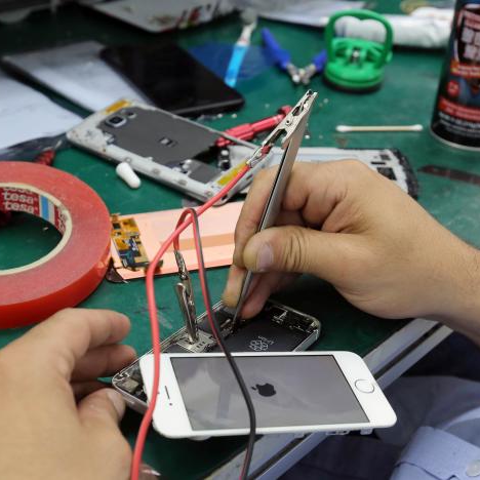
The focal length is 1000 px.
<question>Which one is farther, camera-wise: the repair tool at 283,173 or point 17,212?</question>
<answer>point 17,212</answer>
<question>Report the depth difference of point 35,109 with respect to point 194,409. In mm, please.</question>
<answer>277</answer>
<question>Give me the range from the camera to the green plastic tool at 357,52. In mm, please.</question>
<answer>859</answer>
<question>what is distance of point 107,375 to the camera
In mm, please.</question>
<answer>521</answer>
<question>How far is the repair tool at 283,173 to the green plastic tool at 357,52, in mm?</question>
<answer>359</answer>
